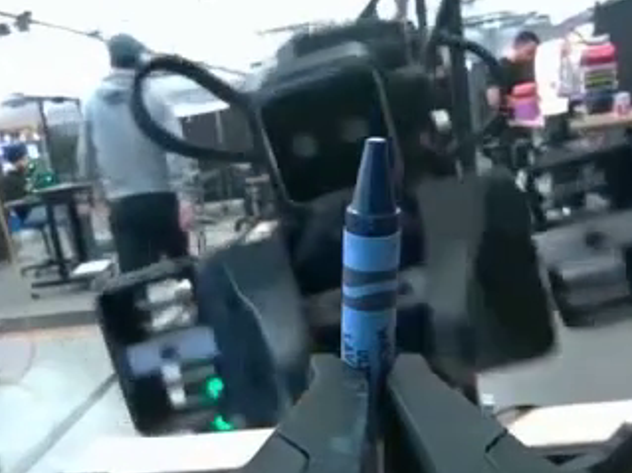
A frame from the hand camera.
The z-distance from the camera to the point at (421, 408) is 8.1 centimetres.
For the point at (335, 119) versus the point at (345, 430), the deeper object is the point at (335, 119).
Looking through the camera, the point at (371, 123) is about 21.7 centimetres away.
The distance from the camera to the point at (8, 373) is 372.4 centimetres.
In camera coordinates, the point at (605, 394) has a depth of 246.1 centimetres.
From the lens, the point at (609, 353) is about 285.6 centimetres away.
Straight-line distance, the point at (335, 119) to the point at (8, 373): 404.1 centimetres.
